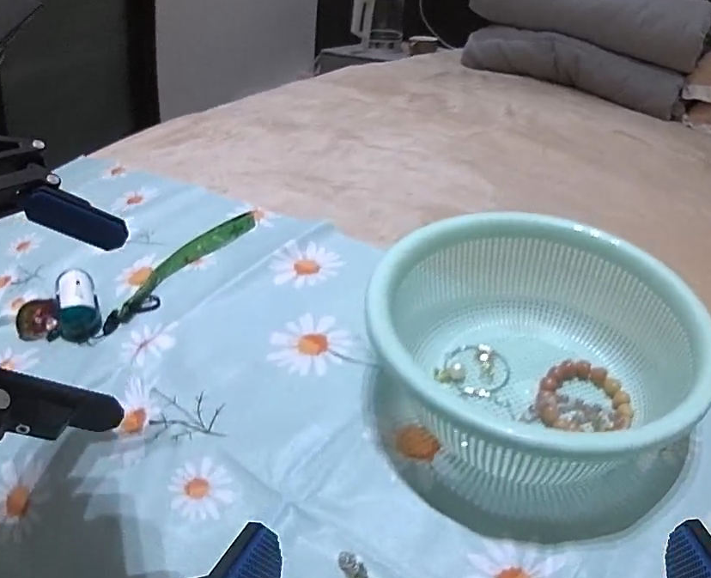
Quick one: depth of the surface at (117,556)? The camera's distance to the surface at (117,556) comes out to 0.237 m.
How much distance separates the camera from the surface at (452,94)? Relative to the camera, the surface at (452,94) sits at a depth of 1.015 m.
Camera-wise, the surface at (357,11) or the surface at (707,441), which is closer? The surface at (357,11) and the surface at (707,441) differ in depth, and the closer of them is the surface at (707,441).
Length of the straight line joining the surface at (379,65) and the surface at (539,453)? Measured point to point, the surface at (379,65) and the surface at (539,453) are 1.215 m apart.
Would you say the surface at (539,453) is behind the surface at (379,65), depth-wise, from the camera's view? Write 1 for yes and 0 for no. 0
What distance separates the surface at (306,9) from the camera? The surface at (306,9) sits 2.178 m from the camera.
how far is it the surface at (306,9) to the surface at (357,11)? The distance from the surface at (306,9) to the surface at (357,11) is 0.629 m.
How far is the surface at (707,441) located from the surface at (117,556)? The actual distance between the surface at (707,441) and the surface at (117,556) is close to 0.364 m.
